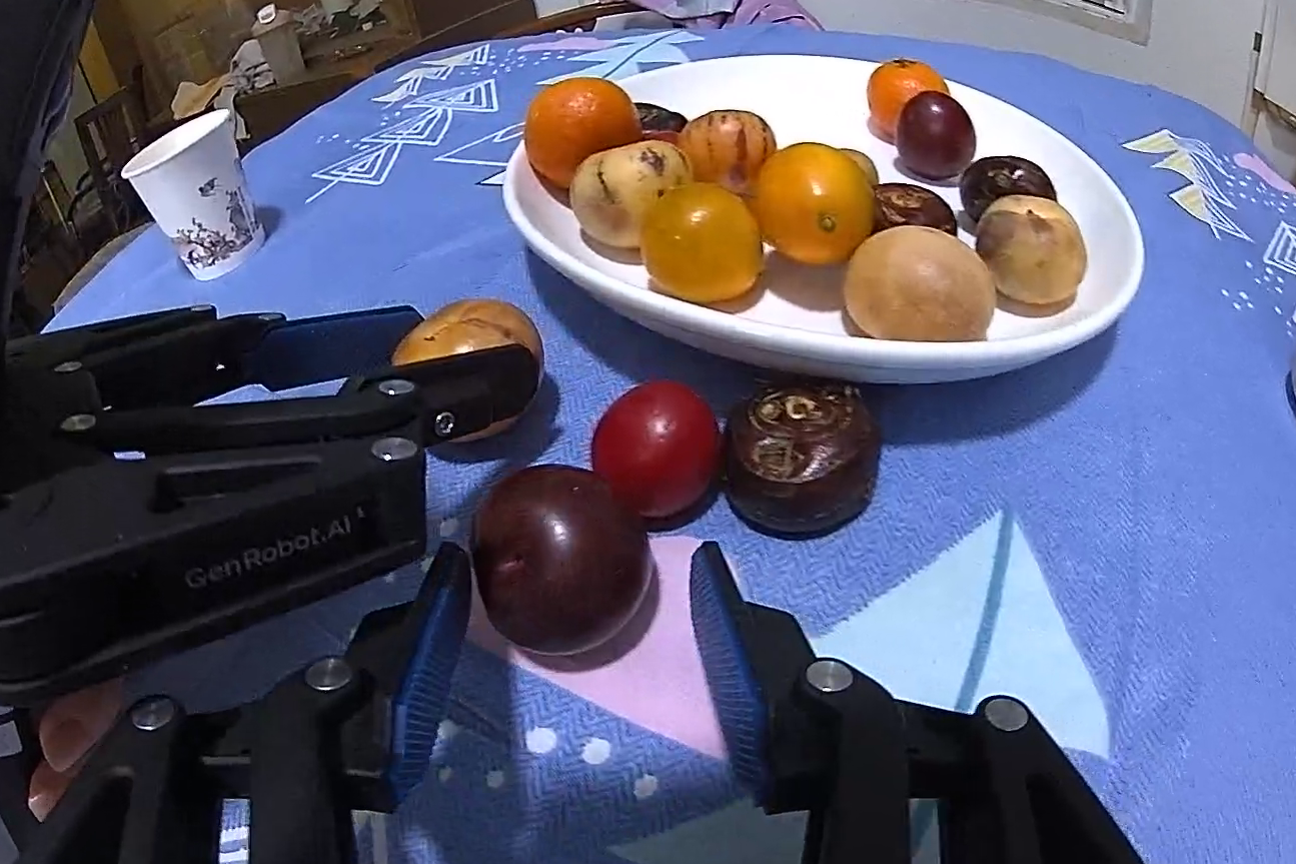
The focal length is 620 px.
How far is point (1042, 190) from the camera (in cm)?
16.8
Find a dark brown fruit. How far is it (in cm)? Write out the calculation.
Position in the image: (558, 553)
Opposite edges: (543, 466), (580, 651)
Size in pixels = sqrt((580 - 543)**2 + (651 - 466)**2) = 189 px
Real size ~ 3.8 cm
Depth = focal length * real size / size in pixels = 620 * 3.8 / 189 = 12.5 cm
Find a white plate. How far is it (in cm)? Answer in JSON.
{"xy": [792, 87], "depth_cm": 29.4}
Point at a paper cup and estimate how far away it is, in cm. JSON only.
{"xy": [186, 178], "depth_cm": 26.3}
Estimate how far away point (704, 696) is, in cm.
12.1
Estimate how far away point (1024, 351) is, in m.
0.121
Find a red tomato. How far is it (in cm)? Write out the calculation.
Position in the image: (654, 445)
Opposite edges: (617, 399), (701, 496)
Size in pixels = sqrt((701 - 617)**2 + (496 - 399)**2) = 128 px
Real size ~ 3.0 cm
Depth = focal length * real size / size in pixels = 620 * 3.0 / 128 = 14.5 cm
